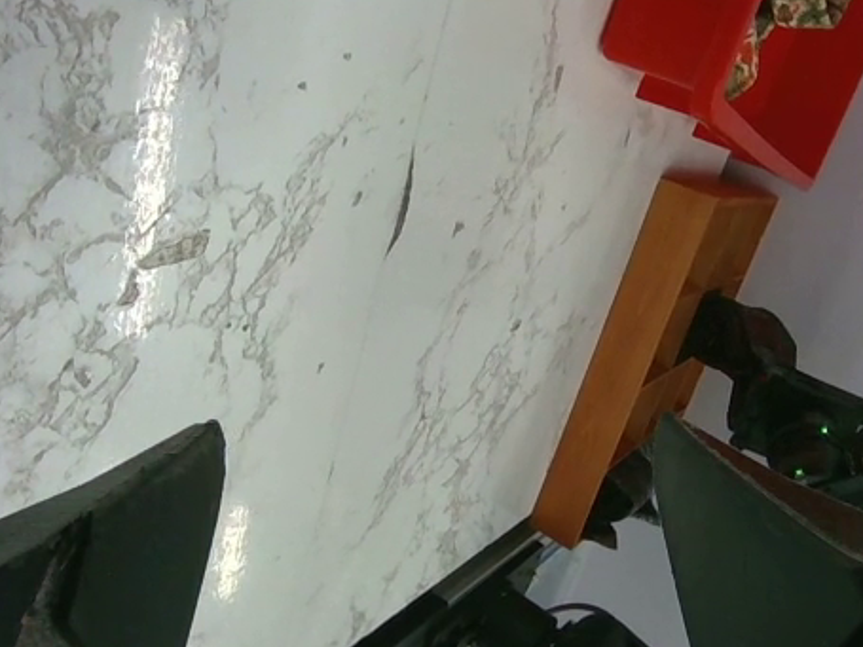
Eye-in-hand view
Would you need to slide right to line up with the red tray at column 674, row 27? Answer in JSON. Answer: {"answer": true}
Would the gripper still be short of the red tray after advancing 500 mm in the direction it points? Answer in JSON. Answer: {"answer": false}
